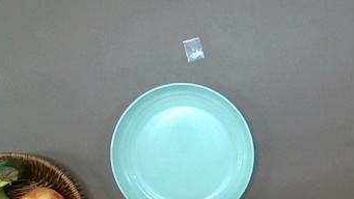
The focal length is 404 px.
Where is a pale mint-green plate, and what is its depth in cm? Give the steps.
Location: (182, 155)
Edge pixels: (110, 155), (254, 155)
Span in pixels = 254 - 110 = 144 px
Actual span: about 19.8 cm
Depth = focal length * actual span / span in pixels = 404 * 19.8 / 144 = 55.6 cm
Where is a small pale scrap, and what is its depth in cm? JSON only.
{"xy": [194, 51], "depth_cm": 56.2}
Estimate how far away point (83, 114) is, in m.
0.57
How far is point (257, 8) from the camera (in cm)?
55.4
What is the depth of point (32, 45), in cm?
56.6
